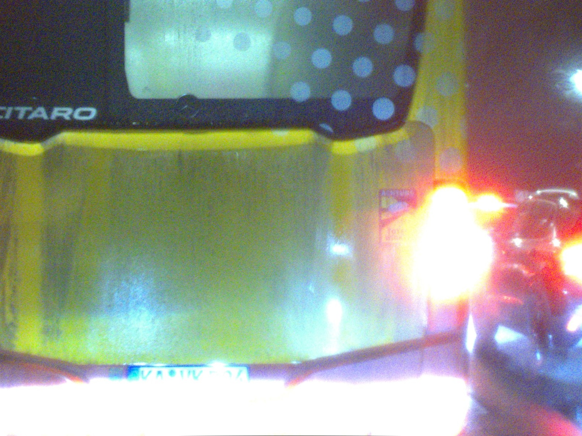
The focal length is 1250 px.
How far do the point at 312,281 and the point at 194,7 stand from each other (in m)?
1.28

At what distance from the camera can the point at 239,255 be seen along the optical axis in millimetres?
5387

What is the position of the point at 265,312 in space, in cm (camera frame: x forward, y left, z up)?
(537, 11, -40)

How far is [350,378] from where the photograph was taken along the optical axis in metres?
5.41

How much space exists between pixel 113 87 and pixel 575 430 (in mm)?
4289

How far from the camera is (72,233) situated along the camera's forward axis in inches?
211

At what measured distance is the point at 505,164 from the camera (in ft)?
17.8

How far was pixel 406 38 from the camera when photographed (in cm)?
540

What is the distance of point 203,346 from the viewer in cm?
537

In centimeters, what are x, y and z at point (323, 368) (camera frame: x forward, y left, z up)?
(539, -14, -65)

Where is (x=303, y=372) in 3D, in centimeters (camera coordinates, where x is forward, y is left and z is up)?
(541, -5, -67)

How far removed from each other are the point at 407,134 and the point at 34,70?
5.37 feet

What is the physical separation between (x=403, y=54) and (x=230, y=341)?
1457mm

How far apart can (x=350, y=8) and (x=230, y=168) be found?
0.86m

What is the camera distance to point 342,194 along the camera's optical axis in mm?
5377

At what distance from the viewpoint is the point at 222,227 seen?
5.37 m

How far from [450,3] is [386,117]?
565 mm

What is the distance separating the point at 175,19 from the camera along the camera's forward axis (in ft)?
17.6
